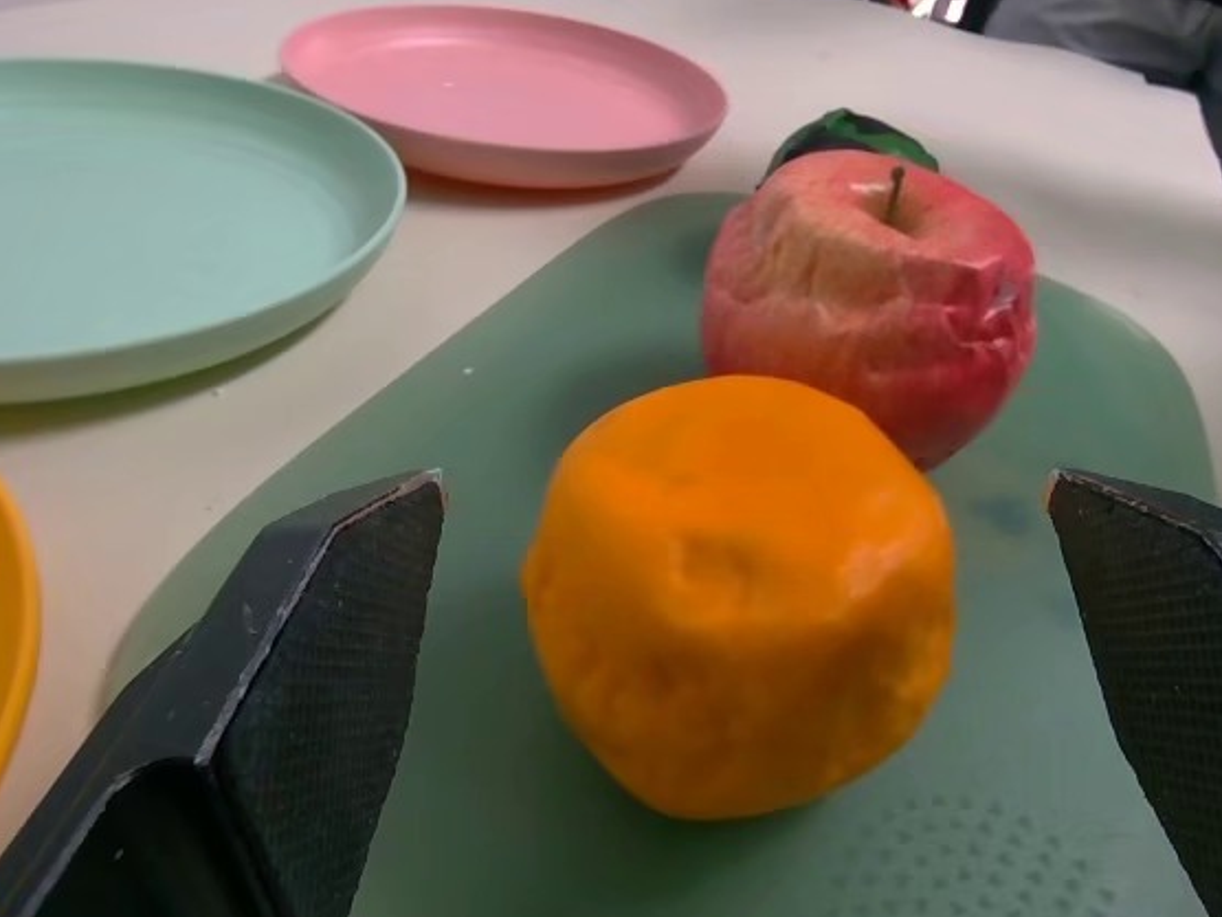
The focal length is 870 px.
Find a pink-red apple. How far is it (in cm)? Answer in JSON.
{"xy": [875, 289], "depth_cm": 17.5}
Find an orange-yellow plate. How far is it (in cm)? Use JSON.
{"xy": [1, 575], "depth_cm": 15.1}
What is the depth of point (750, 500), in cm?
12.2
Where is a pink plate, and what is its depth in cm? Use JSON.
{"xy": [508, 97], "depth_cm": 39.8}
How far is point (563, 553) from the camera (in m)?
0.126
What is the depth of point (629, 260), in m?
0.297
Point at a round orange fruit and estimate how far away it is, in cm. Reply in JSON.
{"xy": [739, 566], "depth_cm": 11.5}
